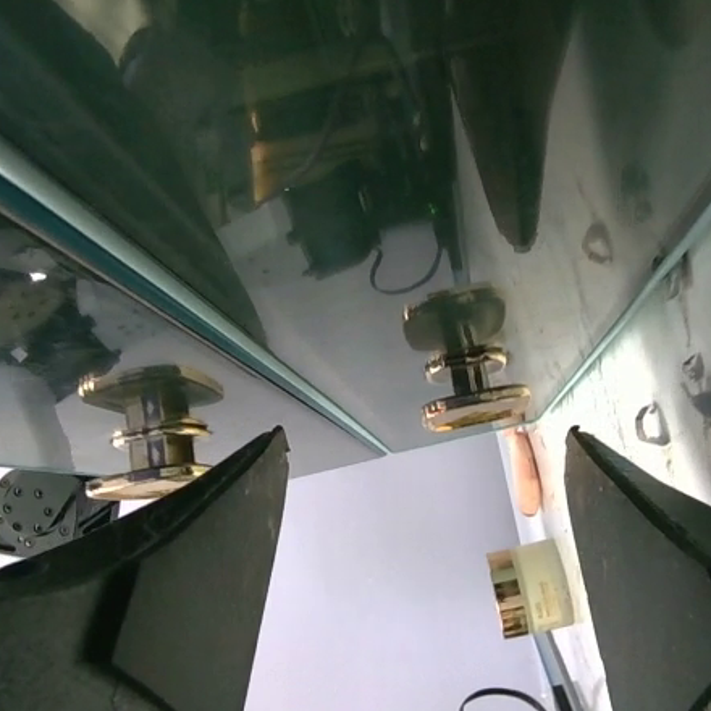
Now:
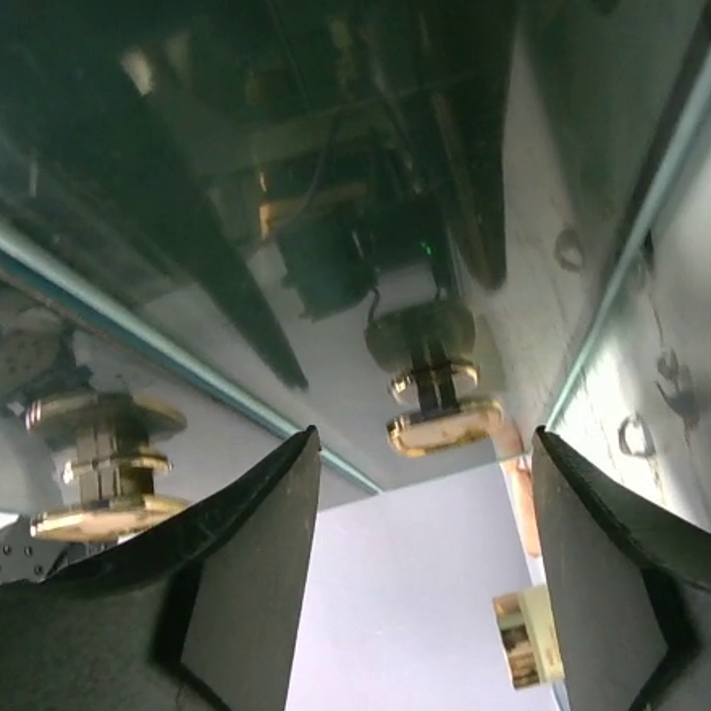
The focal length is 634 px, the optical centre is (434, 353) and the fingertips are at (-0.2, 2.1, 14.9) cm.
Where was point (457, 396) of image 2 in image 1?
[489, 382]
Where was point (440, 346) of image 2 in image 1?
[471, 331]
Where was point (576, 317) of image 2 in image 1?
[603, 311]
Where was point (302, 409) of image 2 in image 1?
[328, 378]
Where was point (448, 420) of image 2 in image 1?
[481, 405]
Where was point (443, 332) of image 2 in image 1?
[477, 318]
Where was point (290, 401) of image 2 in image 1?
[313, 368]
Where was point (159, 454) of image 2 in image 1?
[200, 423]
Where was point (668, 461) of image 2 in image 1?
[683, 450]
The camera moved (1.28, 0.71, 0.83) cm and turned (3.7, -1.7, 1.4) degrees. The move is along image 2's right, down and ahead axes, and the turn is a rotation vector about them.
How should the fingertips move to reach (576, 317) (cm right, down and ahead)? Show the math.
Match in image 1: (603, 311)
Lens distortion: small
Without the rotation = (603, 311) rotated by (-3.7, 1.7, -1.4) degrees = (622, 347)
Disparity in x = 622 − 576 = 46 px
Pixels from centre = 622 − 434 = 188 px
Depth = (focal length × move right − pixels from centre × move ahead) / disparity = (634 × 1.28 − 188 × 0.83) / 46 = (811.52 − 156.04) / 46 = 655.48 / 46 = 14.2 cm
Right of the camera = (x − centre x) × depth / focal length = (576 − 434) × 14.2 / 634 = 3.2 cm
Down from the camera = (y − centre y) × depth / focal length = (317 − 353) × 14.2 / 634 = -0.8 cm
Offset = (right, down, depth) − fingertips = (3.2, -0.8, 14.2) − (-0.2, 2.1, 14.9) = (3.4, -2.9, -0.7) cm
Would closing now pinch that exact spot? no
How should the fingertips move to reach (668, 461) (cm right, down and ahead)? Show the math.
Match in image 1: (683, 450)
Lens distortion: small
Without the rotation = (683, 450) rotated by (-3.7, 1.7, -1.4) degrees = (711, 487)
Disparity in x = 711 − 668 = 43 px
Pixels from centre = 711 − 434 = 277 px
Depth = (focal length × move right − pixels from centre × move ahead) / disparity = (634 × 1.28 − 277 × 0.83) / 43 = (811.52 − 229.91) / 43 = 581.61 / 43 = 13.5 cm
Right of the camera = (x − centre x) × depth / focal length = (668 − 434) × 13.5 / 634 = 5.0 cm
Down from the camera = (y − centre y) × depth / focal length = (461 − 353) × 13.5 / 634 = 2.3 cm
Offset = (right, down, depth) − fingertips = (5.0, 2.3, 13.5) − (-0.2, 2.1, 14.9) = (5.2, 0.2, -1.4) cm
Would closing now pinch that exact spot? no
